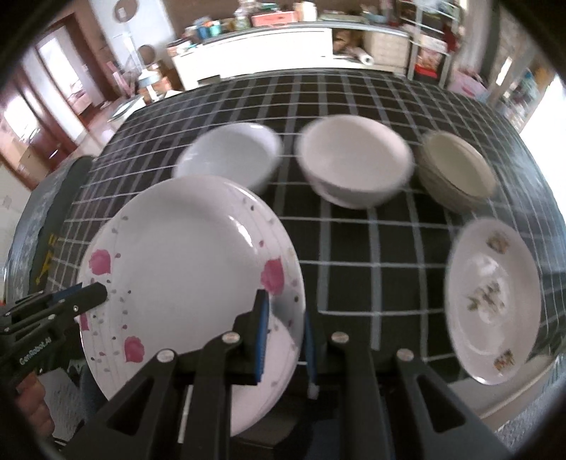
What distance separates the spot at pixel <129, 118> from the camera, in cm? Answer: Approximately 42.3 centimetres
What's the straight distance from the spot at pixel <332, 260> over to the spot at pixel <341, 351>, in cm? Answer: Approximately 12.5 centimetres
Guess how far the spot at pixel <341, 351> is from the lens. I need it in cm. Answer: Approximately 7.1 centimetres
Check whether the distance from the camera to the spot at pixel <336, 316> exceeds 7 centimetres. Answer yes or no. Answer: Yes
